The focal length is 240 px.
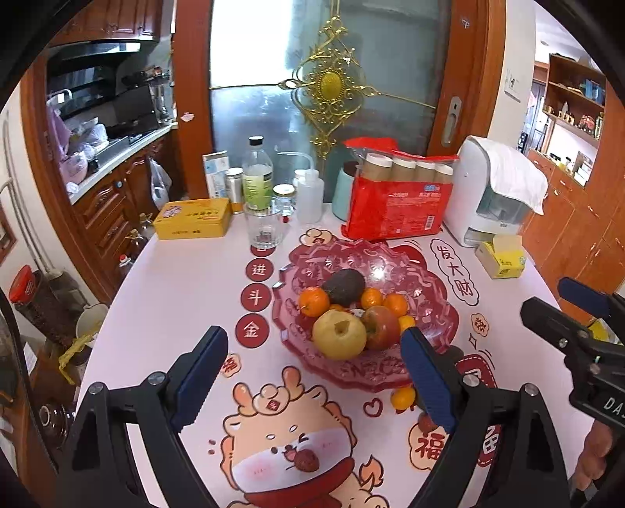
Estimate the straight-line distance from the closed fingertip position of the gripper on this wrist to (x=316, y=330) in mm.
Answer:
182

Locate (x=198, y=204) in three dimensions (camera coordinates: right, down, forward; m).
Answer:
(-0.278, -0.149, 0.534)

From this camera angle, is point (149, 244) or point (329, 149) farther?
point (329, 149)

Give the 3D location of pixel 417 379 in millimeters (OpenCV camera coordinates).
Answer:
(46, 49, 88)

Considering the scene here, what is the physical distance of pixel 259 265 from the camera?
469 mm

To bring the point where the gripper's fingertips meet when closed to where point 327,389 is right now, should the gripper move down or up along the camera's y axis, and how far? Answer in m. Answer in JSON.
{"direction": "down", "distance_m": 0.139}

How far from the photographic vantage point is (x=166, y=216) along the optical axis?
49.5cm

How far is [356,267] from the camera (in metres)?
0.435

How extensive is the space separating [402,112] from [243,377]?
69.1 cm

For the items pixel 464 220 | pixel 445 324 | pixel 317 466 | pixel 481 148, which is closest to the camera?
pixel 317 466

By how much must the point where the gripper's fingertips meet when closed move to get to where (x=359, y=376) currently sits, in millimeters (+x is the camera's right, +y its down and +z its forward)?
(61, 105, 147)

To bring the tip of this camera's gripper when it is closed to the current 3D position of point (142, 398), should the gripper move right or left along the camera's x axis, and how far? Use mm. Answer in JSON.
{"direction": "left", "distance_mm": 56}

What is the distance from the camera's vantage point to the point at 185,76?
38.6 cm

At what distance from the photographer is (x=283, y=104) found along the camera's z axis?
501mm

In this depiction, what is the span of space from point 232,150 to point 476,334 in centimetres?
72.1

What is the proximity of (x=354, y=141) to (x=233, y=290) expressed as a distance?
36.9 centimetres

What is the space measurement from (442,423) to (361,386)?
0.202m

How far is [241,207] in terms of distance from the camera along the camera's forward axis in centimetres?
58.3

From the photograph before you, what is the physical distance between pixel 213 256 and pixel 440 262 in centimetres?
51.7

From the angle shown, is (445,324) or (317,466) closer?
(317,466)

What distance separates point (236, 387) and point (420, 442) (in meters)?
0.274

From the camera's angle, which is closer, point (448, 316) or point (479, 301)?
point (448, 316)

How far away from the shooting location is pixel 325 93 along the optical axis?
479 mm

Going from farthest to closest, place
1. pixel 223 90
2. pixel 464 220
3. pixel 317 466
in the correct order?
pixel 464 220 > pixel 223 90 > pixel 317 466

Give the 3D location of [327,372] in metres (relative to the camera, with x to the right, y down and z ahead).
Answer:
(0.019, 0.124, 0.260)

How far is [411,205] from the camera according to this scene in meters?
0.500

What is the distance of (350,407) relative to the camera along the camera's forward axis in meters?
0.285
